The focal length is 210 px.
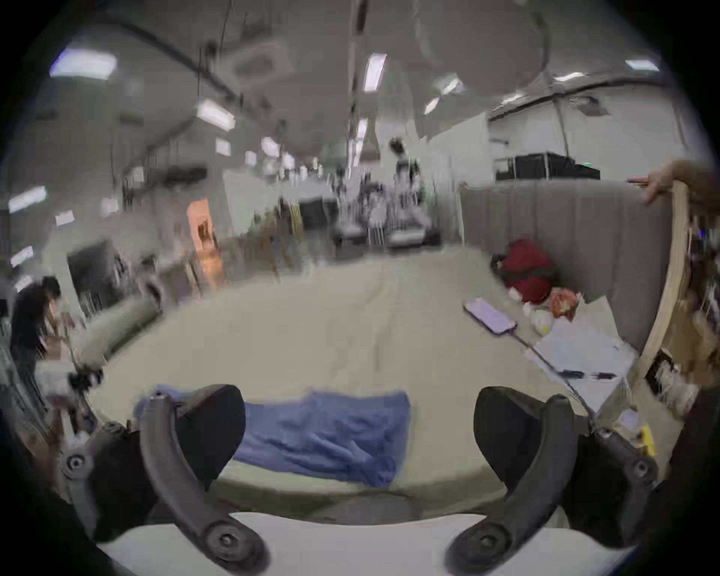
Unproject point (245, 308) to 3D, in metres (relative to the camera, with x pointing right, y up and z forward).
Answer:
(-0.581, -0.101, 0.981)

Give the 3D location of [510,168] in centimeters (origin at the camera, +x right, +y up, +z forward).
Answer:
(304.3, 243.0, 315.2)

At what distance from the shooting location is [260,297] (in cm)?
109.5

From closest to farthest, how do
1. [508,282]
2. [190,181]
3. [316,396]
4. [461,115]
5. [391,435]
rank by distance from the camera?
[391,435], [316,396], [508,282], [190,181], [461,115]

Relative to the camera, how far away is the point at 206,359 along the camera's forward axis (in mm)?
574

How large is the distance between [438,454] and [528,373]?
0.233 meters

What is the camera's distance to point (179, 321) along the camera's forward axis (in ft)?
3.387

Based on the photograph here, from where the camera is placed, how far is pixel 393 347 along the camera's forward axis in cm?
49.6

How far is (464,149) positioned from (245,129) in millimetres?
7959

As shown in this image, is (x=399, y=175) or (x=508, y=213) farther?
(x=399, y=175)

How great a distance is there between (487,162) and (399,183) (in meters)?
1.170

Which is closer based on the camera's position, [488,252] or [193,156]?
[488,252]

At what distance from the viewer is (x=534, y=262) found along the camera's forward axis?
48.2cm

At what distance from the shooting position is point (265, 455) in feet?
0.862

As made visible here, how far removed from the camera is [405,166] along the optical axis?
7.251 ft

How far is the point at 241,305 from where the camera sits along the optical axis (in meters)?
1.037

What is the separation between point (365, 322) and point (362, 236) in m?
3.506

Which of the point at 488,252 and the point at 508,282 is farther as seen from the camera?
the point at 488,252

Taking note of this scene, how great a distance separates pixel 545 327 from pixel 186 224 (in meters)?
9.144

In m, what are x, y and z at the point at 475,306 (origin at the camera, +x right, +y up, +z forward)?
(0.335, -0.054, 0.561)

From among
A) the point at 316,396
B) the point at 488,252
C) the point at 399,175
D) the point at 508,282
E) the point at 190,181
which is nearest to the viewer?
the point at 316,396

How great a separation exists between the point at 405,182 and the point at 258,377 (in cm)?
247.5

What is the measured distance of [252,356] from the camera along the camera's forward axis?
56.2 cm
